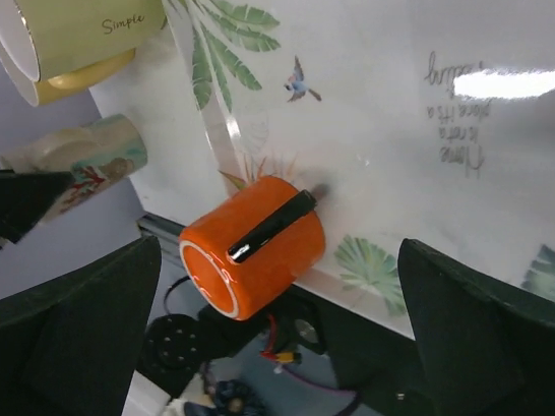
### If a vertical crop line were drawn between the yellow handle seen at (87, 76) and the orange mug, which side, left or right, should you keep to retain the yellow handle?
left

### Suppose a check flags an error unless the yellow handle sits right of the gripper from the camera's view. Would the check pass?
no

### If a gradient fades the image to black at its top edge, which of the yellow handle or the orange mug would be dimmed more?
the yellow handle

